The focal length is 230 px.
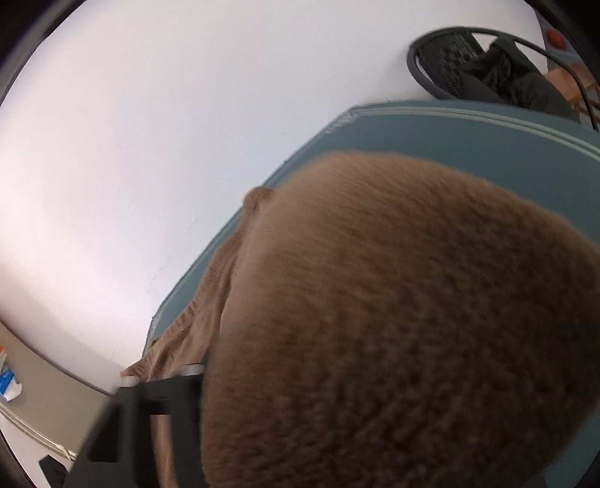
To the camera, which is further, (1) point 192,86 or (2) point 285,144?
(2) point 285,144

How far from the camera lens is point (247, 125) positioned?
15.89 inches

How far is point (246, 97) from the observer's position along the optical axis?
36.9 centimetres

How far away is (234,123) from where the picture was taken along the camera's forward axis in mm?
390

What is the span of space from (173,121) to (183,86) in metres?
0.08

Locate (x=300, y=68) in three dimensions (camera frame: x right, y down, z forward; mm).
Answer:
(-4, -420, 370)

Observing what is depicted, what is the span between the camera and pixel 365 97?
0.45 m

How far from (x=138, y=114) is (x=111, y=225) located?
24.3cm

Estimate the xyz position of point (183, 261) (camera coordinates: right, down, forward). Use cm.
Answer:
(-27.9, -0.2, 49.5)

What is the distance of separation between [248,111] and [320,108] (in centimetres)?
16.6

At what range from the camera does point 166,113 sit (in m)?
0.32

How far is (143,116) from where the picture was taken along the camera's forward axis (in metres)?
0.30

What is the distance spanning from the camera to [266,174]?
1.564 feet

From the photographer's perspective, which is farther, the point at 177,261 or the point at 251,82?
the point at 177,261

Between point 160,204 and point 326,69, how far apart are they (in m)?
0.47

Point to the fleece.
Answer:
(394, 319)

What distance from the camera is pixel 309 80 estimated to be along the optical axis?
392mm
